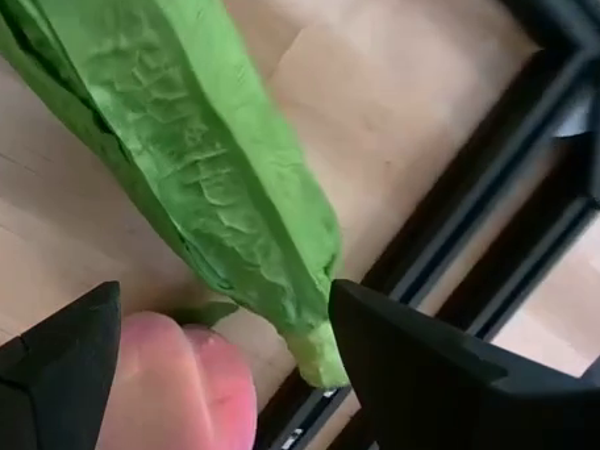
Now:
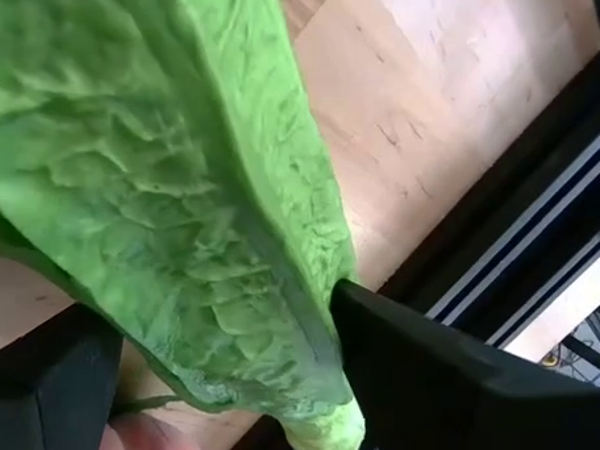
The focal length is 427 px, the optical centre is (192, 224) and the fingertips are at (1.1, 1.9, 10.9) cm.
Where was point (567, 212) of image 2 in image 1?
[535, 179]
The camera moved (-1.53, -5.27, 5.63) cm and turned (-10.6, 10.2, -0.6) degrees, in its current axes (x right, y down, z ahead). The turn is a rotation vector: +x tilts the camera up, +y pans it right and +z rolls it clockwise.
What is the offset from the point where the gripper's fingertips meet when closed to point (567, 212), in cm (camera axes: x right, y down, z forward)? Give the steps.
Match in image 1: (535, 179)
Lens distortion: small
Corrected for the turn = (535, 179) rotated by (10.6, -10.2, 0.6) degrees = (434, 110)
Shift in x = 434 - 567 = -133 px
Pixels from centre = 434 - 192 = 242 px
Depth = (focal length * move right - pixels from centre * move ahead) / shift = (427 * (-1.53) - 242 * 5.63) / (-133) = (-653.31 - 1362.46) / (-133) = -2015.77 / (-133) = 15.2 cm
Right of the camera ~ 13.6 cm
Down from the camera ~ -0.4 cm
From the fingertips = (right, down, depth) - fingertips = (13.6, -0.4, 15.2) - (1.1, 1.9, 10.9) = (12.5, -2.3, 4.3) cm
If I closed now, would that point be between the fingertips? no
